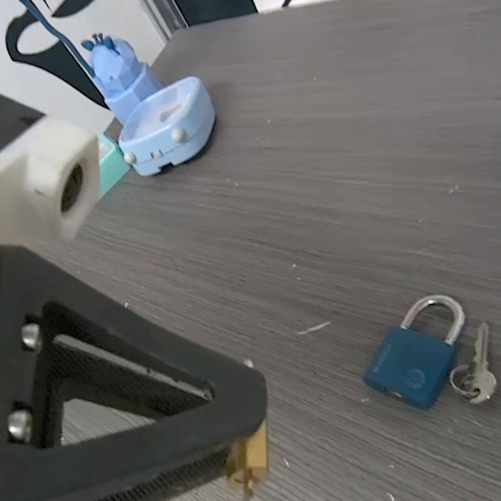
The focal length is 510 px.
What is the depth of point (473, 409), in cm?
26.3
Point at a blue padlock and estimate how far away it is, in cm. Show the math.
Location: (412, 363)
Opposite edges: (390, 331), (453, 365)
Apparent size = √((453 − 390)² + (365 − 331)²) = 72 px
True size ≈ 3.7 cm
Depth = focal length × true size ÷ apparent size = 510 × 3.7 ÷ 72 = 26.2 cm
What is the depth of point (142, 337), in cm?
13.8
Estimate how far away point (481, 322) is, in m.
0.284
